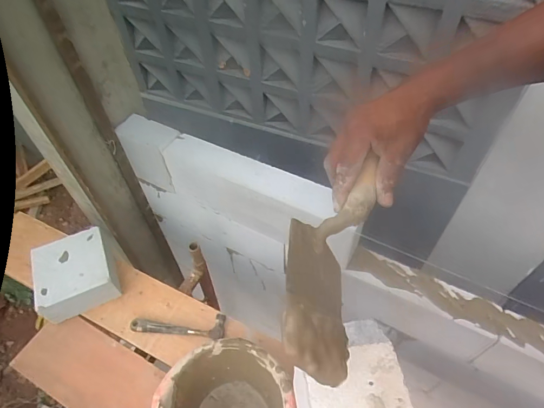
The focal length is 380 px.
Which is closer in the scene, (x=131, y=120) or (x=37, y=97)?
(x=37, y=97)

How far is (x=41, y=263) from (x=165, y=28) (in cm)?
114.6

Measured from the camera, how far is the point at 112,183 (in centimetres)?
135.4

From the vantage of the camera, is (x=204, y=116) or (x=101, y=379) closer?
(x=101, y=379)

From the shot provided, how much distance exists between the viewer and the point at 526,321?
98.4cm

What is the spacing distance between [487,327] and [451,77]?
849 millimetres

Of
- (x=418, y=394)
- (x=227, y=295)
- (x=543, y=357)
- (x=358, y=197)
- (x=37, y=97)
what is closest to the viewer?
(x=358, y=197)

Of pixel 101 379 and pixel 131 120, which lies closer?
pixel 101 379

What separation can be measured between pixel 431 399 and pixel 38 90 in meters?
1.683

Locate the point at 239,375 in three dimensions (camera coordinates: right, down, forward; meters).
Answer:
(-0.079, 0.416, 0.913)

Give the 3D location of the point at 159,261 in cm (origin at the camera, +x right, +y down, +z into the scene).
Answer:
(-51.6, 26.3, 173.6)

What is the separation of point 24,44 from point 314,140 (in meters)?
1.107

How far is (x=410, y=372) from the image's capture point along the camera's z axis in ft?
4.696

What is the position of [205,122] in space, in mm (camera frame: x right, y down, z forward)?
(-341, -418, 1933)

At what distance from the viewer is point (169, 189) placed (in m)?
1.342

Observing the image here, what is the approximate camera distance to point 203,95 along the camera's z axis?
73.04 inches

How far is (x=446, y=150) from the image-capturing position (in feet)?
4.563

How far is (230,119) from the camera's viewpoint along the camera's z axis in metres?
1.847

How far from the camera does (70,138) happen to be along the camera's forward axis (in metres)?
1.151

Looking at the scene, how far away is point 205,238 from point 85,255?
463mm

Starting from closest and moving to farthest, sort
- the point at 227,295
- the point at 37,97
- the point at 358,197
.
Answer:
the point at 358,197
the point at 37,97
the point at 227,295

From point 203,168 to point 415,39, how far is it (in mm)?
760

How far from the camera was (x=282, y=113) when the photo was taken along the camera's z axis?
5.477 feet
